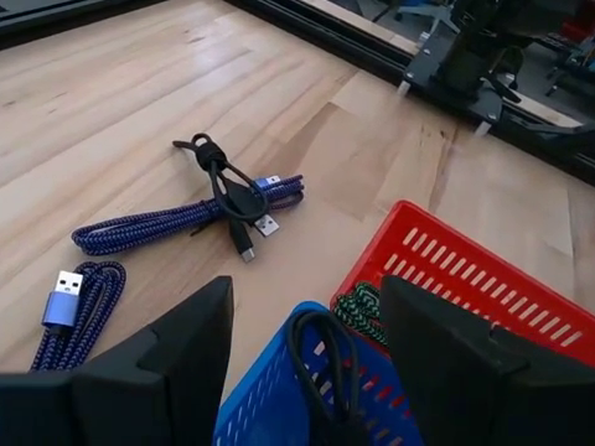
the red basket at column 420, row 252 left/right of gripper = right
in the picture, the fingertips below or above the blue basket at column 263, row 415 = above
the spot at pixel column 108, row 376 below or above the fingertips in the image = below
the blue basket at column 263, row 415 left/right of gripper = left
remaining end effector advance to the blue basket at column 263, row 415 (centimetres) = 6.1
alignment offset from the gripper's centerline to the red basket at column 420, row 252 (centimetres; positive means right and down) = (8.6, 5.0)
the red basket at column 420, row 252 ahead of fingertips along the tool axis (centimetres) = 14.6
